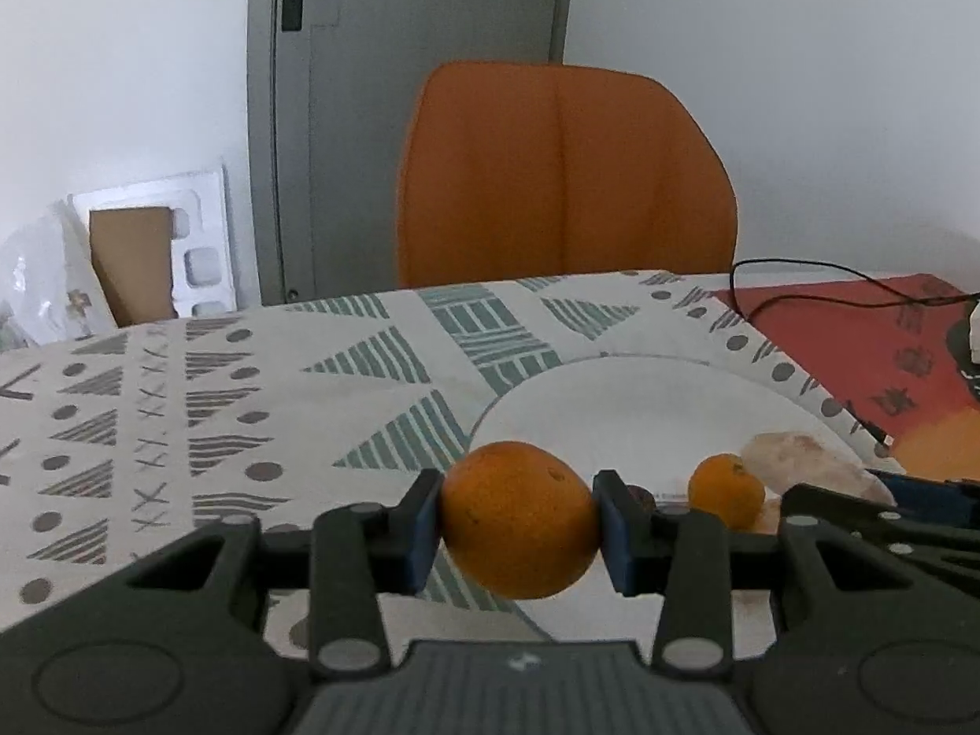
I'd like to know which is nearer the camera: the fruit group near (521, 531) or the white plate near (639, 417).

the fruit group

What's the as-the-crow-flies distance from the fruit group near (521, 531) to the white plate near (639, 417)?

211 mm

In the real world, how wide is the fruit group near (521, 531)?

34 mm

